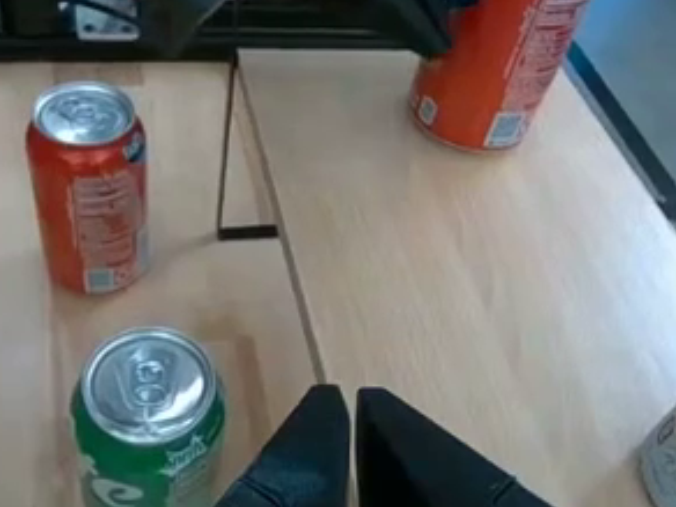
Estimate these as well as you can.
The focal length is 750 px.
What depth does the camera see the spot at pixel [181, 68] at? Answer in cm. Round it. Around 66 cm.
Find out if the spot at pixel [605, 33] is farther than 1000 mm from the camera Yes.
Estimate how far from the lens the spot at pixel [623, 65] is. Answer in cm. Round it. Its depth is about 252 cm.
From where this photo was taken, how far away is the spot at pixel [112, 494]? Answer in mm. Looks like 299 mm.
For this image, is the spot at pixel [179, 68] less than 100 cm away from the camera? Yes.
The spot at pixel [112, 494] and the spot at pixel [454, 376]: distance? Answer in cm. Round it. My estimate is 15 cm.
